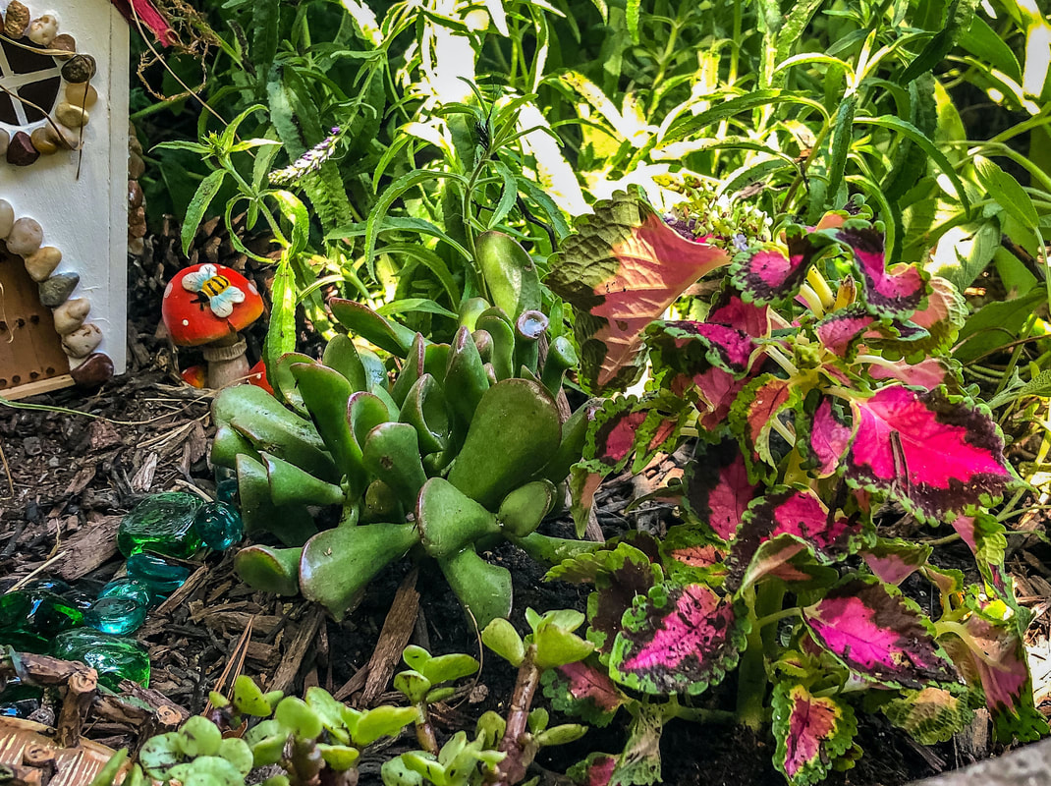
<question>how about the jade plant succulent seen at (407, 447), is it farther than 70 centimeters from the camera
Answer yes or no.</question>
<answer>No.</answer>
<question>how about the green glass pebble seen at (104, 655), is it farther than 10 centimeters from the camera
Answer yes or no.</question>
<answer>Yes.</answer>
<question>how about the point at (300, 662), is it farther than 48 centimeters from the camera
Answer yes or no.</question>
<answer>No.</answer>
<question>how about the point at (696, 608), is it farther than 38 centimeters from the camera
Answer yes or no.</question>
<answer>No.</answer>
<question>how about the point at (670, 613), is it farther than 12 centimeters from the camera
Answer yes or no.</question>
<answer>Yes.</answer>
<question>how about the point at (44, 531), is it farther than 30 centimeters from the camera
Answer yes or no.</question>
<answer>Yes.</answer>
